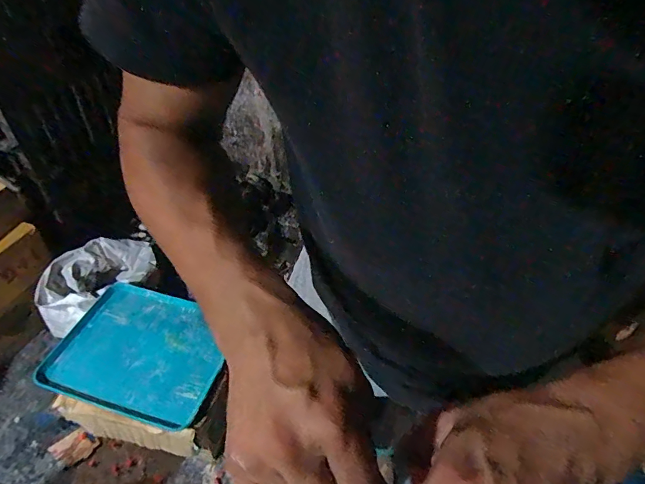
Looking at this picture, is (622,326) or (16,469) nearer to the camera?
(622,326)

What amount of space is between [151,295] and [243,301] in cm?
114.5

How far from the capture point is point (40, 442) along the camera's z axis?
1.235m

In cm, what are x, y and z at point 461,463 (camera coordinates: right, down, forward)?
(7.4, 11.7, 21.9)

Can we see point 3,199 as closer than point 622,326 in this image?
No

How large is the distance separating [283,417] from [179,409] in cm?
94.4

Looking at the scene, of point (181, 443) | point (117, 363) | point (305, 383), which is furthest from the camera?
point (117, 363)

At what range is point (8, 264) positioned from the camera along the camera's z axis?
4.332 feet

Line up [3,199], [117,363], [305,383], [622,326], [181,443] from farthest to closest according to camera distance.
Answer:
[3,199] → [117,363] → [181,443] → [622,326] → [305,383]

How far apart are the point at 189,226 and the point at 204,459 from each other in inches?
44.71

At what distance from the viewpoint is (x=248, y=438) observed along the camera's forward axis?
216mm

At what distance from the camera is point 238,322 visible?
26.2 centimetres

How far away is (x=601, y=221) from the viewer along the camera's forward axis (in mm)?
348

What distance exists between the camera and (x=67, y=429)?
1.260 meters

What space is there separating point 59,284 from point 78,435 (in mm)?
467

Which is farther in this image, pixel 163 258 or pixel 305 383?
pixel 163 258

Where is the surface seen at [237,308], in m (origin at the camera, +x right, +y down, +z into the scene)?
(-0.055, 0.043, 0.267)

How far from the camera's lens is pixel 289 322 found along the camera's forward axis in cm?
24.3

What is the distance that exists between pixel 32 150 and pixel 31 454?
0.912 metres

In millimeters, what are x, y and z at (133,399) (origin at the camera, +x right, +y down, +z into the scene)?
(-483, 402, 1054)

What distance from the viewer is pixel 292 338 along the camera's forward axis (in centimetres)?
23.5

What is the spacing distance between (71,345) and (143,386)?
0.832 ft

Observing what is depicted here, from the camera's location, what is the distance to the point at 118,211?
173.6 centimetres
